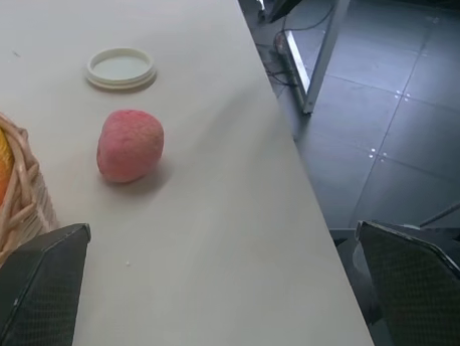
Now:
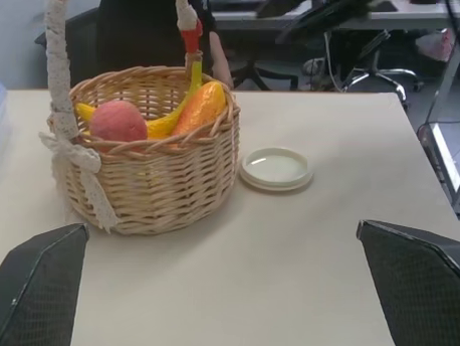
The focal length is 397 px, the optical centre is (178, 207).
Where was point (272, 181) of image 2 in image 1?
[119, 79]
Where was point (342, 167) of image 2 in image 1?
[186, 62]
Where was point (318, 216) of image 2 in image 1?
[162, 109]
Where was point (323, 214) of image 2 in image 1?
[167, 107]
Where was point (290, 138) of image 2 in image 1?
[136, 37]
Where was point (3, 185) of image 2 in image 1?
out of view
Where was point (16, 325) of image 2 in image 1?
on the gripper
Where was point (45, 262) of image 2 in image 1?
on the gripper
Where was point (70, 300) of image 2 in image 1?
on the gripper
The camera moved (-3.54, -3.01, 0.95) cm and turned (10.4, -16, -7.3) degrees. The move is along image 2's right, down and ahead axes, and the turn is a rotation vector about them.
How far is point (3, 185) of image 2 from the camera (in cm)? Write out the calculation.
In image 1: out of view, so can't triangulate
Estimated depth ≈ 50.7 cm
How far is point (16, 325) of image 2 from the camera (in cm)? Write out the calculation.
In image 1: it moves with the camera, so can't triangulate
Estimated depth ≈ 6.2 cm
